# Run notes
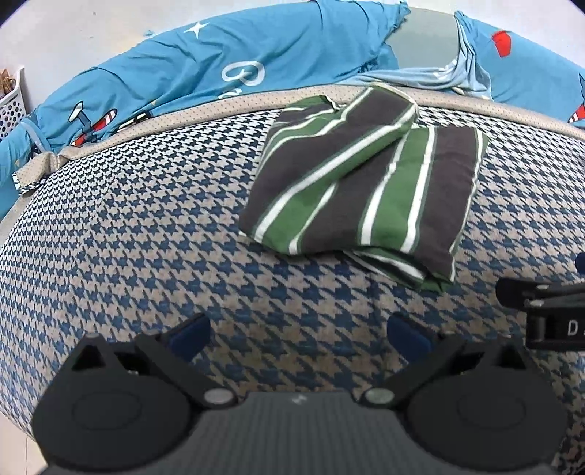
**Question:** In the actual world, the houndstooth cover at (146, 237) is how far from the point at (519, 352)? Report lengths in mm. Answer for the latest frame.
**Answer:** 311

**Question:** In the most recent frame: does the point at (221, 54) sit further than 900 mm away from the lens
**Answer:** No

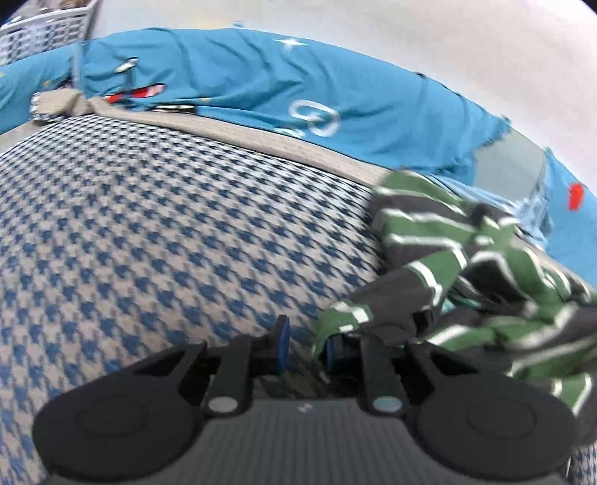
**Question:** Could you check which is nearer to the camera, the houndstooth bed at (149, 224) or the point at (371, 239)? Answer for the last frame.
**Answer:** houndstooth bed at (149, 224)

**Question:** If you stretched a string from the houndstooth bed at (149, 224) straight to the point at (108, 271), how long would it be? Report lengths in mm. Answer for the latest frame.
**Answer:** 63

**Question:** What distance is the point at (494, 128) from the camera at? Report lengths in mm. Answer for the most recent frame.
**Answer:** 306

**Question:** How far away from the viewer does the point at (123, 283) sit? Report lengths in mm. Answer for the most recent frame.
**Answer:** 180

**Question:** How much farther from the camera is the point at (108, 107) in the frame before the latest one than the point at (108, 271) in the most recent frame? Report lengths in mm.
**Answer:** 253

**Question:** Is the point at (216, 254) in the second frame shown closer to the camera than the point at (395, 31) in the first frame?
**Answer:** Yes

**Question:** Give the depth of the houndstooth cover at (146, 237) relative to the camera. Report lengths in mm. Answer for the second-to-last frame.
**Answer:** 260

